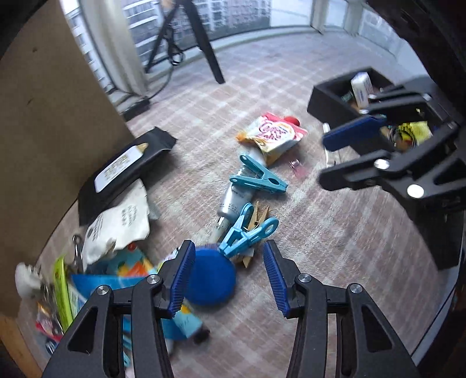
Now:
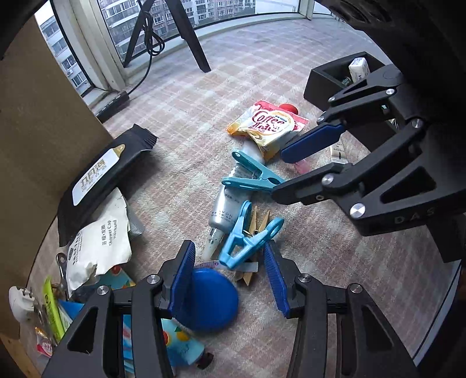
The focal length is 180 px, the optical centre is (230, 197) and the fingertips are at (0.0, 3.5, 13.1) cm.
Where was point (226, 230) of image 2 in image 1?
[232, 220]
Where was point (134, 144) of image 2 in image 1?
[155, 144]
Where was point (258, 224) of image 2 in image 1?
[258, 217]
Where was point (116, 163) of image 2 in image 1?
[139, 158]
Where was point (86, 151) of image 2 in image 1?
[108, 146]
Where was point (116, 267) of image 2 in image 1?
[133, 245]
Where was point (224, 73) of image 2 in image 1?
[236, 86]
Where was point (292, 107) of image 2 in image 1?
[294, 120]
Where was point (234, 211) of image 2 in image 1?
[239, 205]
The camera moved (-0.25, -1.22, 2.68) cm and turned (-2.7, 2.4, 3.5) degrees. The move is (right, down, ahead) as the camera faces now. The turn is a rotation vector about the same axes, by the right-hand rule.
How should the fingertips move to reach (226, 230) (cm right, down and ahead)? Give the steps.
Same point in image 1: (232, 220)
Lens distortion: small
With the camera's turn undone = (232, 220) rotated by (2.7, -2.4, -3.5) degrees = (226, 211)
Disparity in y = 211 - 230 = -19 px
Pixels from centre = 211 - 197 = 14 px
Depth = (focal length * move down - pixels from centre * move ahead) / disparity = (180 * (-1.22) - 14 * 2.68) / (-19) = (-219.6 - 37.52) / (-19) = -257.12 / (-19) = 13.5 cm
Right of the camera = (x - centre x) * depth / focal length = (226 - 230) * 13.5 / 180 = -0.3 cm
Down from the camera = (y - centre y) * depth / focal length = (230 - 197) * 13.5 / 180 = 2.5 cm
From the fingertips = (right, down, depth) - fingertips = (-0.3, 2.5, 13.5) - (0.0, 3.5, 13.1) = (-0.3, -1.0, 0.4) cm
Between the fingers? maybe
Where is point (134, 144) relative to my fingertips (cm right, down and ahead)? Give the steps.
Same point in image 1: (155, 144)
Lens distortion: too large to triangulate
Estimated depth ~ 15.1 cm
Right of the camera ~ -9.3 cm
Down from the camera ~ -5.1 cm
From the fingertips = (right, down, depth) - fingertips = (-9.3, -5.1, 15.1) - (0.0, 3.5, 13.1) = (-9.3, -8.6, 2.0) cm
Between the fingers? no
